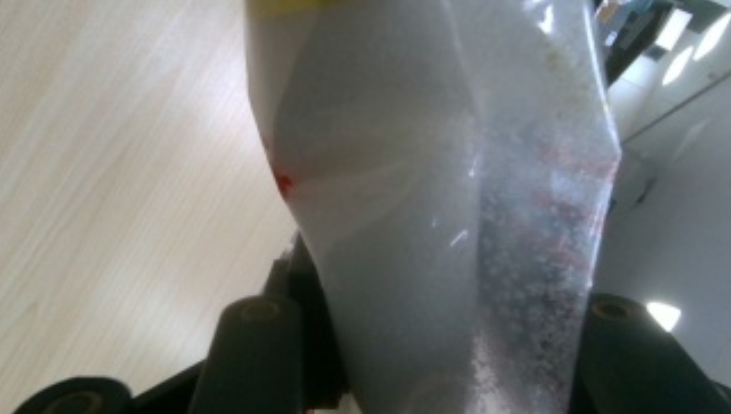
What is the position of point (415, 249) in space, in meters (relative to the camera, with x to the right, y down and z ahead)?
(0.007, 0.006, 0.068)

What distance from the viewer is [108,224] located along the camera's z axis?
24.0 cm

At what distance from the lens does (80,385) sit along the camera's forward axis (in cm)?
6.1

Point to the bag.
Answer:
(426, 155)

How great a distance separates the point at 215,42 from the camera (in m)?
0.242

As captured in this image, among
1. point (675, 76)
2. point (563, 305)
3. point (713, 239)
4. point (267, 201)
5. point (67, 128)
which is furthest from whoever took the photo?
point (675, 76)

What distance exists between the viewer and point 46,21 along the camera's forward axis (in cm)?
16.3

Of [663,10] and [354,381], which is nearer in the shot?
[354,381]

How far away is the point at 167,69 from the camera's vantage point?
0.731 ft

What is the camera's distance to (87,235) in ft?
0.759

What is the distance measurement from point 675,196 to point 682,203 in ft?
0.302

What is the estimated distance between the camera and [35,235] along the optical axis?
203 millimetres

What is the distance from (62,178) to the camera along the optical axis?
0.660ft

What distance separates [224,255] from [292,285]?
308 millimetres

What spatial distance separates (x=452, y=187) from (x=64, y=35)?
0.166m

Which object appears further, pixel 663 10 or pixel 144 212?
pixel 663 10

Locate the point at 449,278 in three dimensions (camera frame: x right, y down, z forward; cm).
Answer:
(1.2, 1.0, 6.8)
